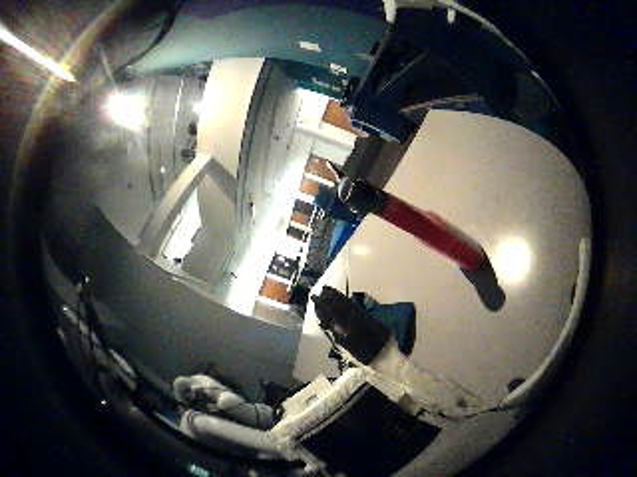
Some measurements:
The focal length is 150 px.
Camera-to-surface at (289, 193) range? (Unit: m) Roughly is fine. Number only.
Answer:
6.6
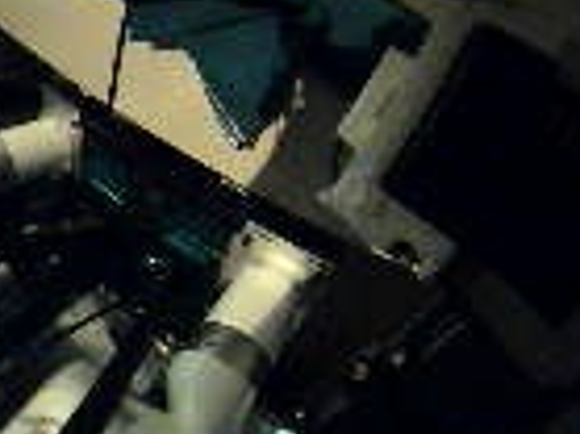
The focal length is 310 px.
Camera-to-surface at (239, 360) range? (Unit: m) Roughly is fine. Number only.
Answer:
0.3
